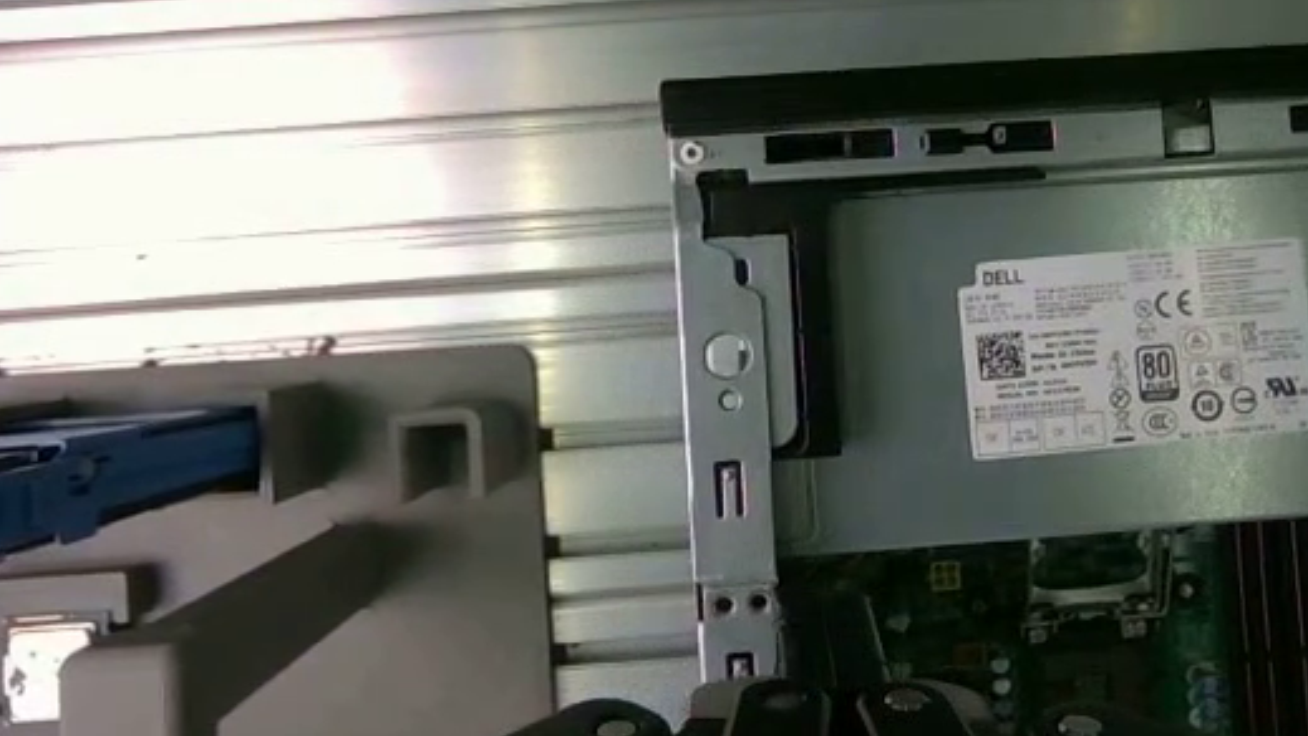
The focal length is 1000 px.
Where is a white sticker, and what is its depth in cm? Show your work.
Pixel: (1105, 351)
Edges: (1130, 252), (1146, 443)
Span in the image = sqrt((1146 - 1130)^2 + (443 - 252)^2) = 192 px
Actual span: about 4.2 cm
Distance = focal length * actual span / span in the image = 1000 * 4.2 / 192 = 21.9 cm
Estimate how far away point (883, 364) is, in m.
0.215
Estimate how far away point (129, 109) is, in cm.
37.4
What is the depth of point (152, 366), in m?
0.367
